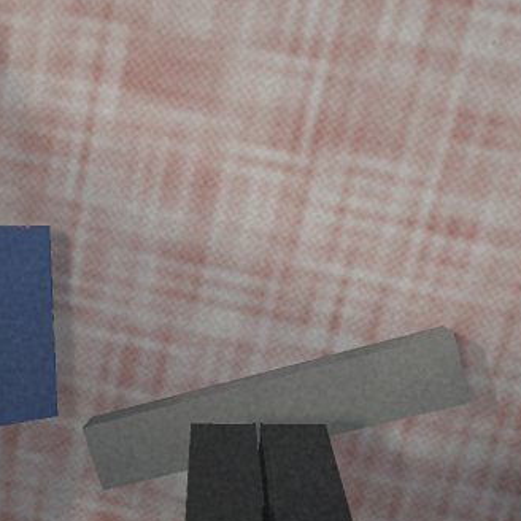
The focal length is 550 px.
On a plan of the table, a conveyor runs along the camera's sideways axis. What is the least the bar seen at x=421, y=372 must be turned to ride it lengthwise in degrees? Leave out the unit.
16

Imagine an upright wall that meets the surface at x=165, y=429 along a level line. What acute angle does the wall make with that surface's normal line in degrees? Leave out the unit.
0

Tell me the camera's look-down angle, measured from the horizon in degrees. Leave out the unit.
85

